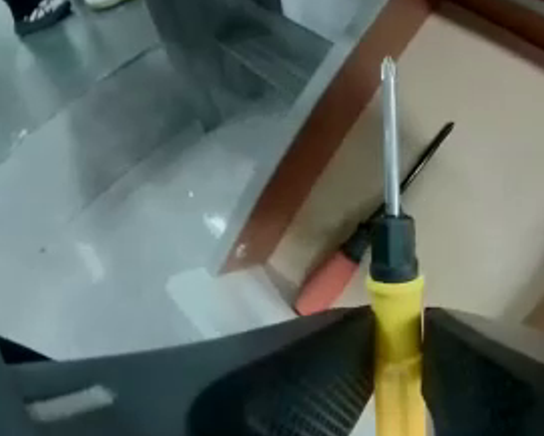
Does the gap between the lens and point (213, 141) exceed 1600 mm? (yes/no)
no

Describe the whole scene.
A dark gripper holds a yellow-handled screwdriver upright in the view, over a drawer with reddish-brown sides and a beige bottom. A second screwdriver with a red handle and a dark shaft lies in the drawer. To the left is a shiny grey floor, with part of someone's shoes visible at the top corner.

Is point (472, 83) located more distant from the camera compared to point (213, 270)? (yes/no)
no

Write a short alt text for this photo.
A dark gripper holds a yellow-handled screwdriver above an open drawer with another screwdriver inside.

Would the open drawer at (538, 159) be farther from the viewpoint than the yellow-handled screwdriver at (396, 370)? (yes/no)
yes

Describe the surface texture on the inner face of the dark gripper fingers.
Ridged, with small raised bumps

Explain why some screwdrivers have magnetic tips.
A magnetic tip holds a steel screw in place so it's less likely to fall while being positioned.

